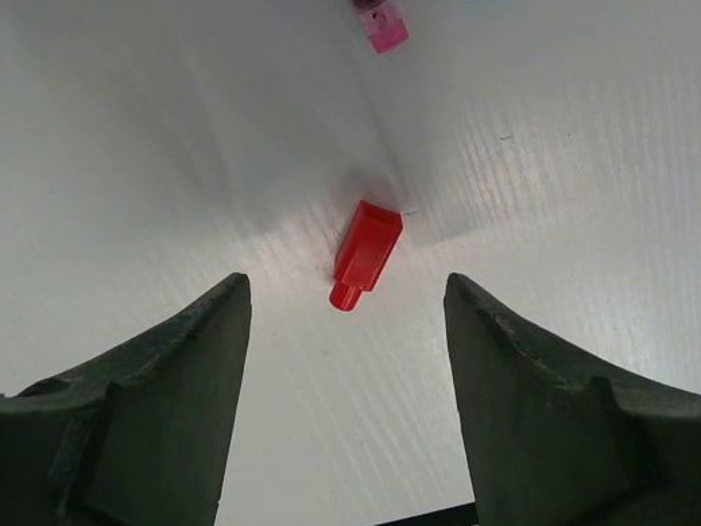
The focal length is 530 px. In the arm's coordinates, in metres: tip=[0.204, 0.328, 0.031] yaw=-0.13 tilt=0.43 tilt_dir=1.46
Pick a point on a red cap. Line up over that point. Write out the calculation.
Red cap: at (374, 229)
Where the gripper would land: (347, 262)
Gap right in the picture ≈ 0.008 m
Gap up in the picture ≈ 0.010 m
Picture right, in the arm's axes = (cos(yaw), sin(yaw)) = (cos(-0.13), sin(-0.13)) = (0.992, -0.130)
Picture up, in the arm's axes = (-sin(yaw), cos(yaw)) = (0.130, 0.992)
Move = gap right × picture right + gap up × picture up = 0.008 × (0.992, -0.130) + 0.010 × (0.130, 0.992) = (0.009, 0.009) m
New position = tip + move = (0.204, 0.328) + (0.009, 0.009) = (0.213, 0.337) m
Distance to move = √(0.009² + 0.009²) = 0.013 m
Lined up already (within 0.02 m)? 0.013 < 0.02, so yes
